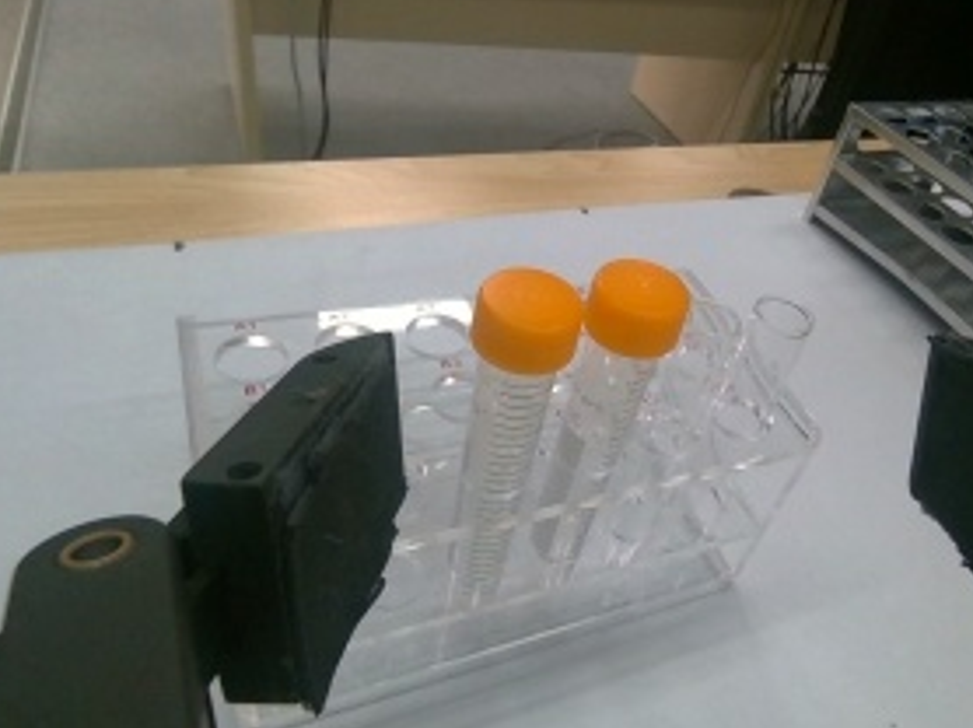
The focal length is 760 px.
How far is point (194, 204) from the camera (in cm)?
38.3
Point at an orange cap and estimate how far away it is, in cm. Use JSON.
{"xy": [526, 316], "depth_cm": 14.2}
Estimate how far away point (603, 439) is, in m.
0.178
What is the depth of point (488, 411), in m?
0.156
